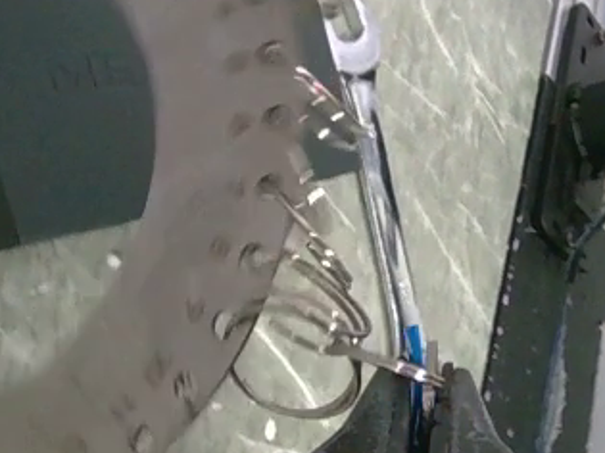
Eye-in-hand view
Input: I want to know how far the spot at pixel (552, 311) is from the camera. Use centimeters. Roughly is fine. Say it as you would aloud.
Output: fifty-one centimetres
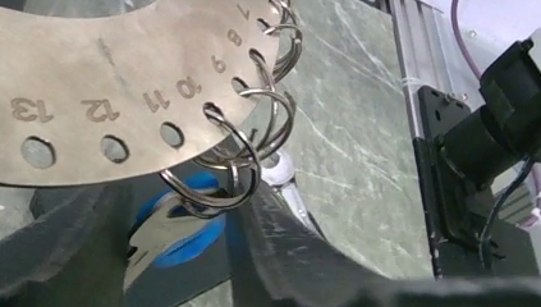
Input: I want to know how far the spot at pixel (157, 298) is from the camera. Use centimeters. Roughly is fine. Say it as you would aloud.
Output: thirty-three centimetres
